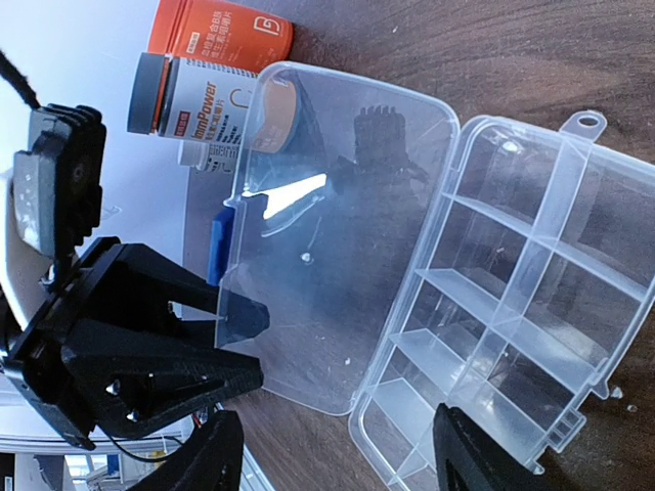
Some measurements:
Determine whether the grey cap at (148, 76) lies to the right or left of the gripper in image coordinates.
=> left
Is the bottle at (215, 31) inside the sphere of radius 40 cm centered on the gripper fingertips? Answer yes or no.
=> Yes
